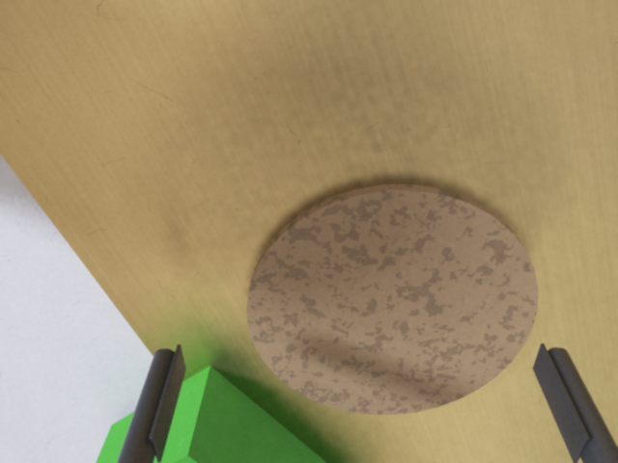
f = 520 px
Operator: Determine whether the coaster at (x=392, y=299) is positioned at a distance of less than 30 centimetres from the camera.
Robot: yes
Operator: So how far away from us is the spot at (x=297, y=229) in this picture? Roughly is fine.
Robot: 15 centimetres
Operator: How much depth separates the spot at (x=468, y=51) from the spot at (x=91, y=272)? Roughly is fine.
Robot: 4 centimetres
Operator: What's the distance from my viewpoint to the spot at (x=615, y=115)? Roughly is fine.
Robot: 14 centimetres
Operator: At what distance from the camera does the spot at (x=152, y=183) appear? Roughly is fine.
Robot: 15 centimetres
